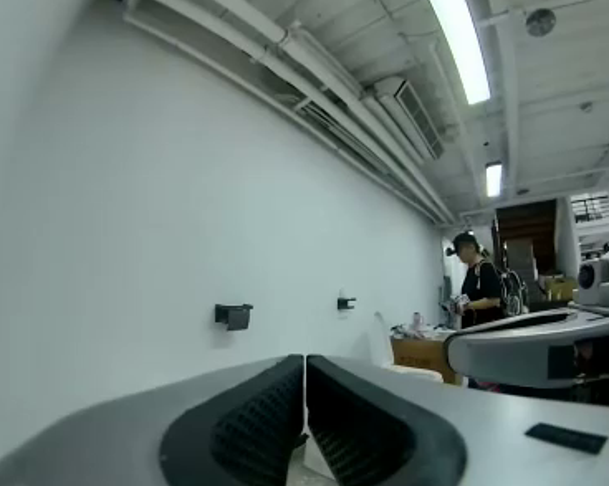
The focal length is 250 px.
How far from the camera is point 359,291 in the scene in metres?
2.368

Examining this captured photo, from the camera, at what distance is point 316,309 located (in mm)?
1847

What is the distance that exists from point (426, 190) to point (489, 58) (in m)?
2.037

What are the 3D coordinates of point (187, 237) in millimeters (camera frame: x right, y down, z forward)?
(-570, -26, 1150)

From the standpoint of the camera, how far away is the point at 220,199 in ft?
4.313

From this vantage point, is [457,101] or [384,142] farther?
[384,142]

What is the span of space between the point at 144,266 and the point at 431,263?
473.2 cm

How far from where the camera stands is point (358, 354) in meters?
2.252

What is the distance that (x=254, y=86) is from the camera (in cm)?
144.0

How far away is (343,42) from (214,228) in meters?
1.574

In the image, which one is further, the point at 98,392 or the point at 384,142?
the point at 384,142

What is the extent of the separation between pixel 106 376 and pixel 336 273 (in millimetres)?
1716

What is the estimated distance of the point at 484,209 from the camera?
13.771 ft

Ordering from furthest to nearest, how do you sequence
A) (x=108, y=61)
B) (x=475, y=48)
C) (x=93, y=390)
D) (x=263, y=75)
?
1. (x=263, y=75)
2. (x=475, y=48)
3. (x=108, y=61)
4. (x=93, y=390)

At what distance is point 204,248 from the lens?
1.216 m

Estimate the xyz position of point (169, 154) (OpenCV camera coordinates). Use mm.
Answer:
(-667, -436, 1100)

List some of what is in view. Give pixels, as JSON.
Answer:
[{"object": "person", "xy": [482, 286]}]

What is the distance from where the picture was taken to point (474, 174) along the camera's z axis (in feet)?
9.302
